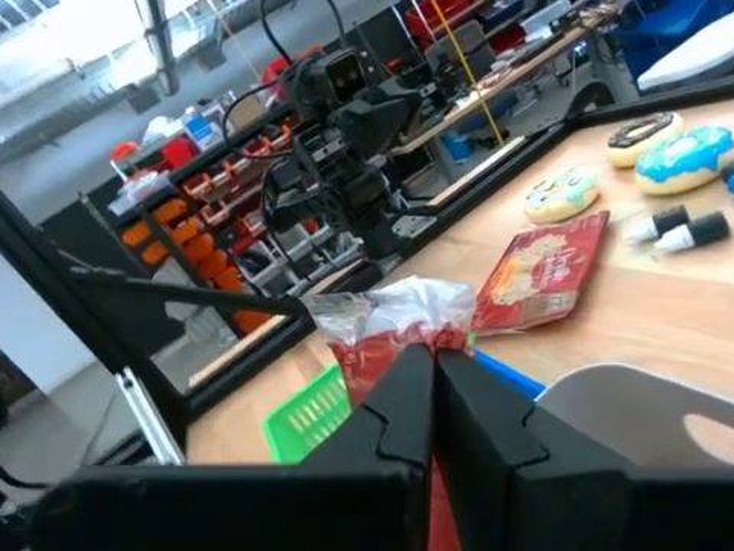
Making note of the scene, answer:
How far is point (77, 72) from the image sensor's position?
13.641 ft

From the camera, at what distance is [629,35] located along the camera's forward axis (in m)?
2.85

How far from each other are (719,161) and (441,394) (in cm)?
45.1

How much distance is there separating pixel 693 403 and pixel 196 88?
17.219ft

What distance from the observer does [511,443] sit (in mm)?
63

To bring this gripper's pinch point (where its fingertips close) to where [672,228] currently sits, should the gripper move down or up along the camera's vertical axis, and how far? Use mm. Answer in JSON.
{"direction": "up", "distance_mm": 57}

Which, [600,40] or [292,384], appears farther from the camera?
[600,40]

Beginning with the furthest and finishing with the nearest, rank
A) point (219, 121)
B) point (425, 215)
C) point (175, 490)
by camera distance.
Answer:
point (219, 121) → point (425, 215) → point (175, 490)

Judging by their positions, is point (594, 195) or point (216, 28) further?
point (216, 28)

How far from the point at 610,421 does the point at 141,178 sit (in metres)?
2.69

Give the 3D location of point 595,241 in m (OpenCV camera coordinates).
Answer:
(0.203, -0.030, 0.432)

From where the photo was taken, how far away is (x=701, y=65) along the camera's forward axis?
4.717ft

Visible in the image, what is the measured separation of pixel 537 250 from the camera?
18.79 inches

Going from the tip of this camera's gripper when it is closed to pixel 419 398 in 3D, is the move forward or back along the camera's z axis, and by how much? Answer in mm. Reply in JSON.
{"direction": "back", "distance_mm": 32}

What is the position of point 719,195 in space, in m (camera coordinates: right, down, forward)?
(0.293, -0.067, 0.400)

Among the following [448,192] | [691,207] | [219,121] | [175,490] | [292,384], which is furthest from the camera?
[219,121]

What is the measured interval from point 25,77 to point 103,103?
0.63 m

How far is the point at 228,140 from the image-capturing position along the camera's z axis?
215.5cm

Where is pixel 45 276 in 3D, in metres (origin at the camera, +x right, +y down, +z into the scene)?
(-0.364, 0.001, 0.569)

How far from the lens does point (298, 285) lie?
2.18m

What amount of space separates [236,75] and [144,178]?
276.3 cm

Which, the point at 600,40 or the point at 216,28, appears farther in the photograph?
the point at 216,28

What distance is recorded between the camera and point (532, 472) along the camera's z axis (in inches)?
2.19

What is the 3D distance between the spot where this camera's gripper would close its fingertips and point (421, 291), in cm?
1.8

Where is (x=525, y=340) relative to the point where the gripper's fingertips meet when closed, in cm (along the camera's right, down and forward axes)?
(11.2, 3.2, 28.1)

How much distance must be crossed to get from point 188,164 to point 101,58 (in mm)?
2921

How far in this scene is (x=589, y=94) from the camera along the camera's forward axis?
0.78 meters
